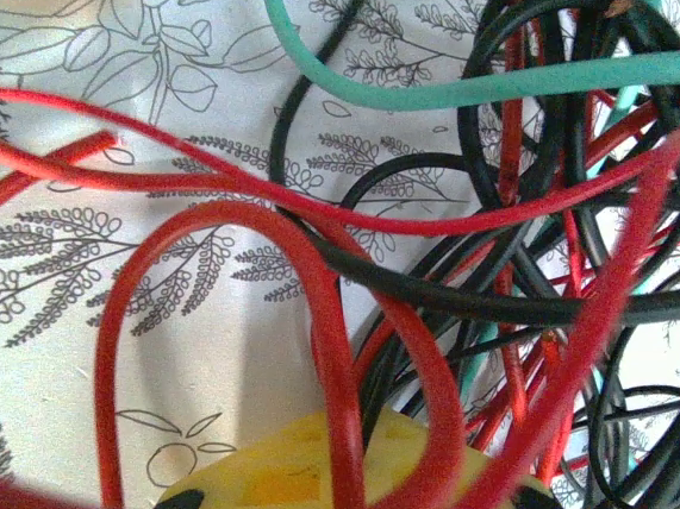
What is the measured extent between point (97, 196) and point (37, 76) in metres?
0.023

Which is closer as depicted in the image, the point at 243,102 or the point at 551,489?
the point at 243,102

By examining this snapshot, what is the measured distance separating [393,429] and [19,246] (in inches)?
2.82

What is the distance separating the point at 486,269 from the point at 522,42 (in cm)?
4.3

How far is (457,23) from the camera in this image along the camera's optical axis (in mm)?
127

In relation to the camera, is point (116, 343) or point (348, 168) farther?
point (348, 168)

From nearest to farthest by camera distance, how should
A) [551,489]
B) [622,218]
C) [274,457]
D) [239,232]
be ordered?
[274,457] → [239,232] → [551,489] → [622,218]

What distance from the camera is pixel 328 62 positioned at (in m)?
0.108

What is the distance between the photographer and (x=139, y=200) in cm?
8.8

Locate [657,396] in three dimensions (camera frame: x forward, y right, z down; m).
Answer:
(0.140, 0.099, 0.044)

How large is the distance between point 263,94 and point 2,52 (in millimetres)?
46

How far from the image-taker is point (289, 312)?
9.7cm

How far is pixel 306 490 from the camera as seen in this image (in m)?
0.069

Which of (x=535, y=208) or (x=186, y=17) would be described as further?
(x=186, y=17)

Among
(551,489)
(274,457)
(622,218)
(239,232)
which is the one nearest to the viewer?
(274,457)

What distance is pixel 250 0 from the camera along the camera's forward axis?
0.102 m

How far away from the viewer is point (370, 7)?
0.116 m

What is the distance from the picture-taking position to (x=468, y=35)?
12.8cm

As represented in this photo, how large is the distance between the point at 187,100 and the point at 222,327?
46 mm

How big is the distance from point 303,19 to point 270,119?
1.04 inches

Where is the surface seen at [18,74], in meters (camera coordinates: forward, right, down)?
(0.082, -0.056, -0.032)

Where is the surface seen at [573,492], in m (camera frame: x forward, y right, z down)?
(0.124, 0.064, 0.066)

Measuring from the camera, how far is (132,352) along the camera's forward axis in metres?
0.084
